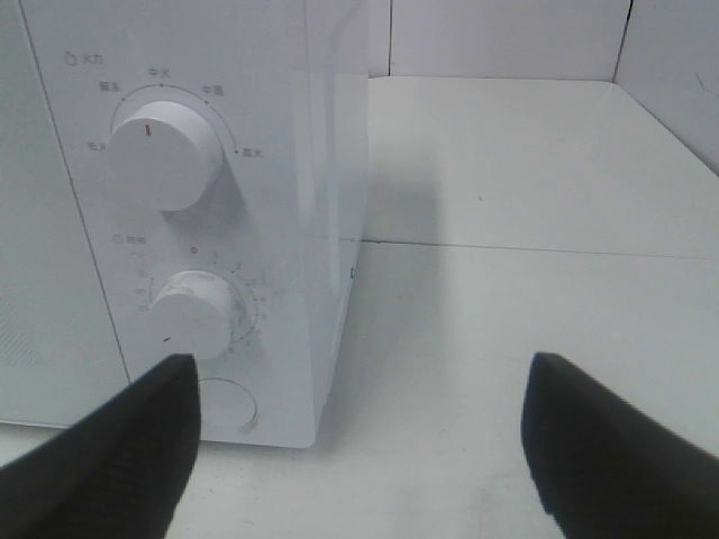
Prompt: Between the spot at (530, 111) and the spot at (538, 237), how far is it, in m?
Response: 0.408 meters.

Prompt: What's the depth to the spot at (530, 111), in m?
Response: 0.871 meters.

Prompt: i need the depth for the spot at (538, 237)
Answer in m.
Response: 0.530 meters.

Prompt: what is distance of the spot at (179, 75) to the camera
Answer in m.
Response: 0.201 meters.

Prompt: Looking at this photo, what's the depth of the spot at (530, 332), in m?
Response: 0.410 meters.

